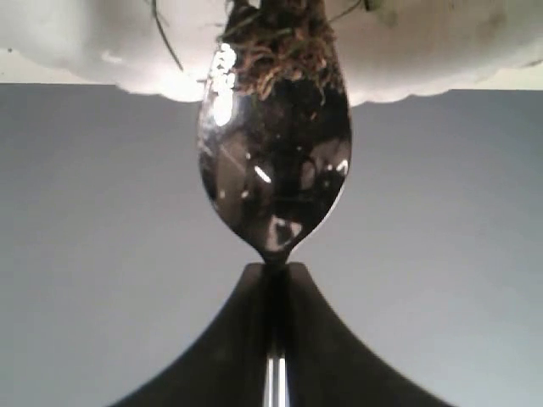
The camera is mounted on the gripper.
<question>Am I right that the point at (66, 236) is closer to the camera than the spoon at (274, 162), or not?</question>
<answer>Nope</answer>
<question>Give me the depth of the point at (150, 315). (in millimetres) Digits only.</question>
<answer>654</answer>
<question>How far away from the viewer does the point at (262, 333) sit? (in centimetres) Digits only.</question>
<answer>8.5</answer>
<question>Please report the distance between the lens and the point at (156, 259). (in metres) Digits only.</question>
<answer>0.661</answer>
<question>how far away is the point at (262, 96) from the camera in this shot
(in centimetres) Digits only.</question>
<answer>10.2</answer>
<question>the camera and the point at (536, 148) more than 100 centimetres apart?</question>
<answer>Nope</answer>
